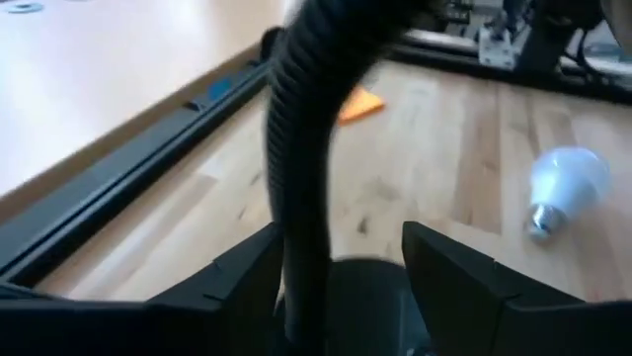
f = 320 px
- Depth of the frosted lightbulb at (x=569, y=171) from the viewer?
- The frosted lightbulb at (x=569, y=171) lies at roughly 266 mm from the camera.
- open gripper how much for the frosted lightbulb at (x=569, y=171)?
- The width across the frosted lightbulb at (x=569, y=171) works out to 67 mm.
